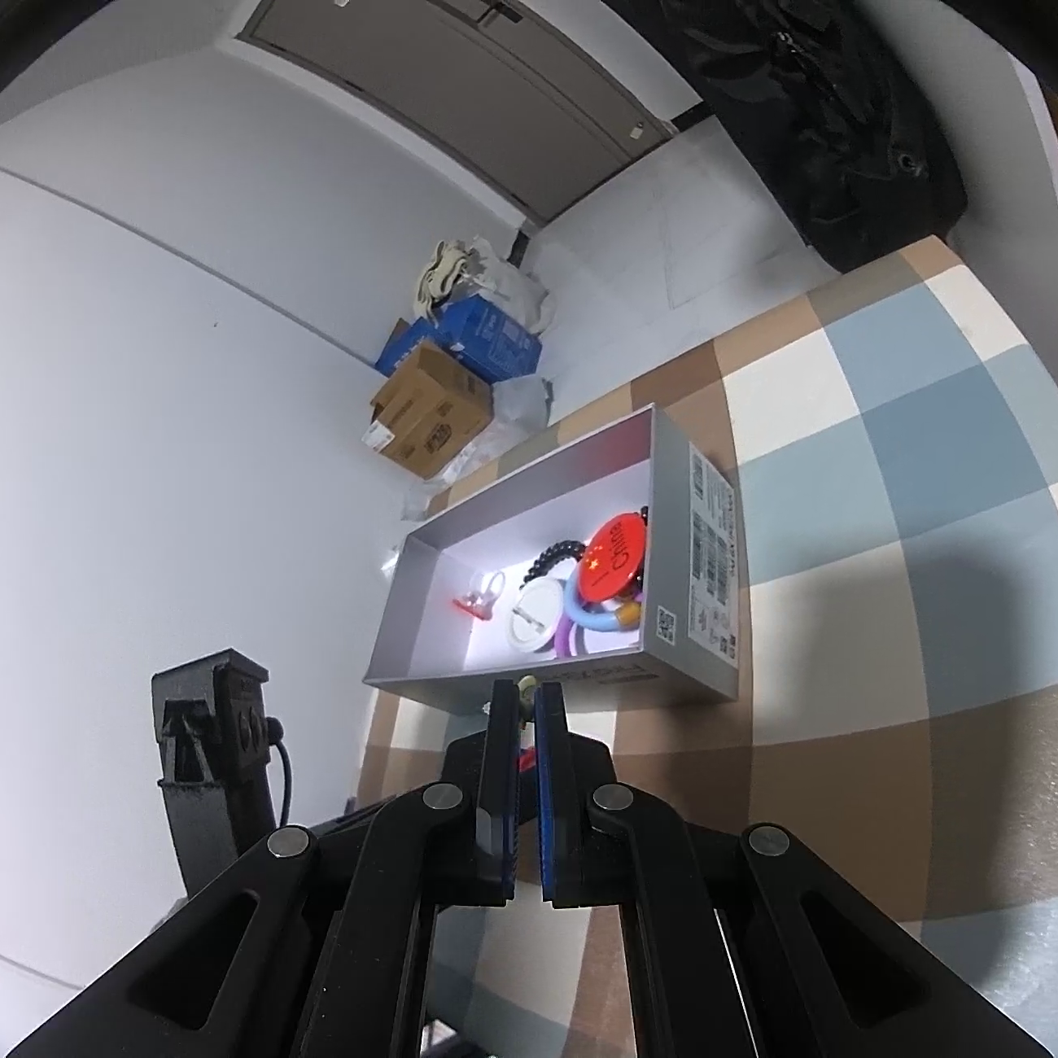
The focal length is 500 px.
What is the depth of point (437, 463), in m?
1.236
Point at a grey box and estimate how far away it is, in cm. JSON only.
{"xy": [434, 655], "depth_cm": 29.4}
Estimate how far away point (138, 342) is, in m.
0.844
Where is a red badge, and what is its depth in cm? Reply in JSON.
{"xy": [615, 553], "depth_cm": 21.0}
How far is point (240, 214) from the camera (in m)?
1.078
